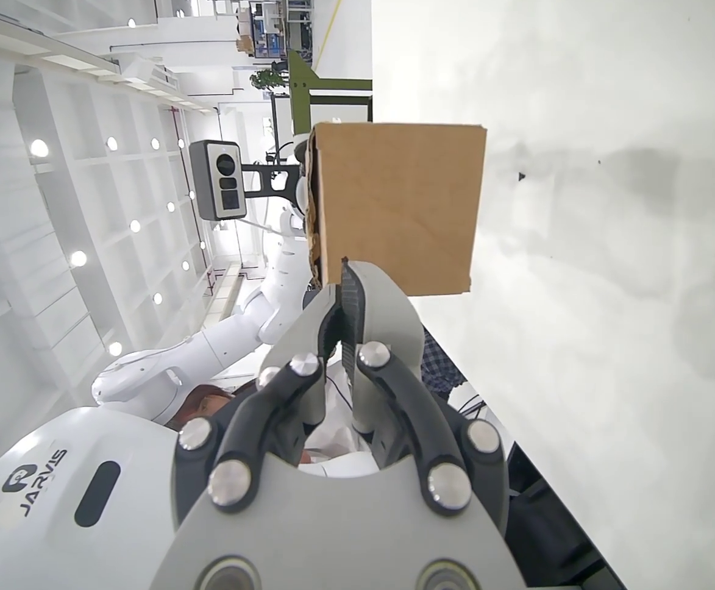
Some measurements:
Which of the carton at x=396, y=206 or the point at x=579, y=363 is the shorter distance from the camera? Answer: The carton at x=396, y=206.
